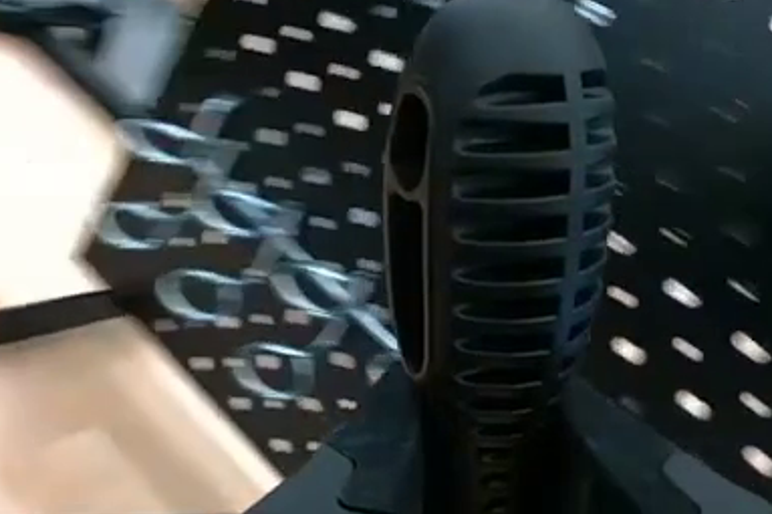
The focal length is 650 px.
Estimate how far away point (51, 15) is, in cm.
52.3
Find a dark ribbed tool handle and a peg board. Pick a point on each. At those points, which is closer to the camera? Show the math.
Dark ribbed tool handle: pixel (500, 144), depth ≈ 7.2 cm
Peg board: pixel (760, 7), depth ≈ 19.8 cm
Comparison: 7.2 < 19.8
Answer: dark ribbed tool handle
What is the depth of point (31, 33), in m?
0.51
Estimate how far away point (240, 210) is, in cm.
26.5
